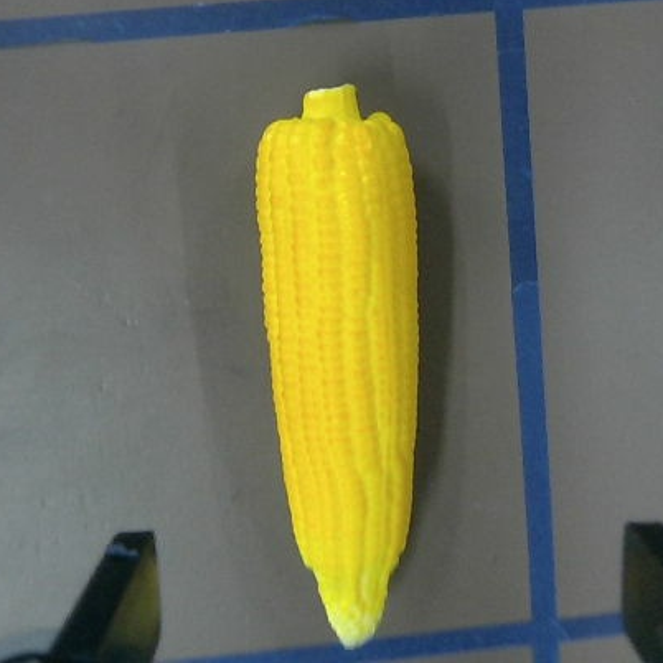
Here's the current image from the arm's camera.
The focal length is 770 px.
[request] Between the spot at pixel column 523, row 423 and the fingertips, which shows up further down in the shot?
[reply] the fingertips
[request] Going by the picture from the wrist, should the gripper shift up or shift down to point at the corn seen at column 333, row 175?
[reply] up
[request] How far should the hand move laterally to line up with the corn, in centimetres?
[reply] 1.1 to the left
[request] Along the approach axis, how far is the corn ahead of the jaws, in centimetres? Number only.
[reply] 7.3
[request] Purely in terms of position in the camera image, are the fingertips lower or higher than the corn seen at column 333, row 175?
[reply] lower
